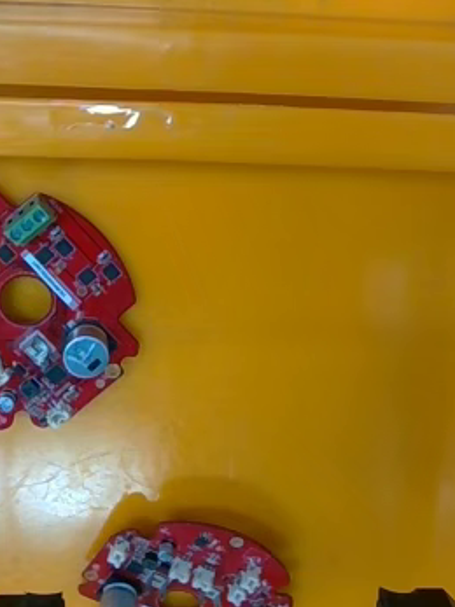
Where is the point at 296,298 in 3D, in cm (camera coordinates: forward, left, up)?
(26.4, -2.6, 0.2)

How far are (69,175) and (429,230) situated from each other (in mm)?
133

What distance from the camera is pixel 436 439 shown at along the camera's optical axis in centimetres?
29.1

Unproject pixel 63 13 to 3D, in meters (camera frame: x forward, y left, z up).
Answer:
(0.221, 0.053, 0.095)

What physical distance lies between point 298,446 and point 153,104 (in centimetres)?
16.8

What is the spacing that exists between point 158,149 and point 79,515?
0.606 ft

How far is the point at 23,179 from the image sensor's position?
0.796ft

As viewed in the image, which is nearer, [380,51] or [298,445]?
[380,51]

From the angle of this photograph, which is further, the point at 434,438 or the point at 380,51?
the point at 434,438

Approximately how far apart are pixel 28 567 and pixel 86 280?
14.4 centimetres

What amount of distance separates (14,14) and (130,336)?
0.12 m

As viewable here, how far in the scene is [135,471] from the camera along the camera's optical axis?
0.29 metres

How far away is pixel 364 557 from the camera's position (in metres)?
0.32

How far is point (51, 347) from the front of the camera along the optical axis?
0.848ft

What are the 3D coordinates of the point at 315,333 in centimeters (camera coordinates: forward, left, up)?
(27.0, -3.5, -1.2)

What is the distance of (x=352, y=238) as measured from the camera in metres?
0.26

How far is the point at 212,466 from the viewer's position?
292 mm

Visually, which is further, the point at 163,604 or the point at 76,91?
the point at 163,604

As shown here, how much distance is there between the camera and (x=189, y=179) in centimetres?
24.5

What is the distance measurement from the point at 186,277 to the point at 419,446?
12.4cm

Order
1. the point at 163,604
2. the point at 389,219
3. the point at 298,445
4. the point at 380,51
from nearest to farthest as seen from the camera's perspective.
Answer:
the point at 380,51
the point at 389,219
the point at 298,445
the point at 163,604

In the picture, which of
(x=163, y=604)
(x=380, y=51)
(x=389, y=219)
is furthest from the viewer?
(x=163, y=604)

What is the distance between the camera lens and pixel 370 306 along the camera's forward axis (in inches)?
10.50
